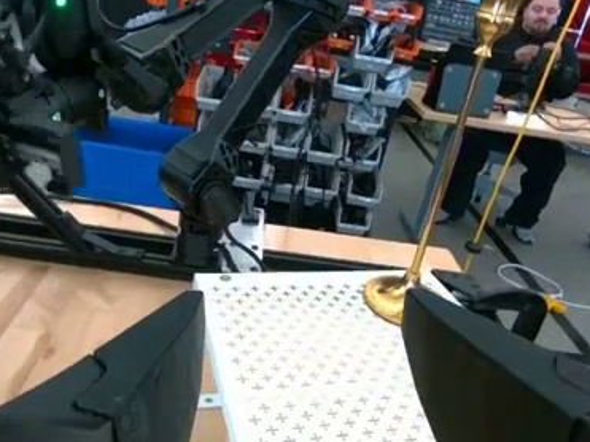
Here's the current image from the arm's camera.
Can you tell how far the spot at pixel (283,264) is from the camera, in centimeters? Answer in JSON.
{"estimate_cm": 68.9}
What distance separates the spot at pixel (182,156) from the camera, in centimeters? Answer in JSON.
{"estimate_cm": 58.9}
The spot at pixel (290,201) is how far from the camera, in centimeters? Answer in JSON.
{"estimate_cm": 234.8}
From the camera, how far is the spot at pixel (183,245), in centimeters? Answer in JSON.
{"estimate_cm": 62.6}
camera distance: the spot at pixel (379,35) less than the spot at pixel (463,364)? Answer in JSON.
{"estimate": false}
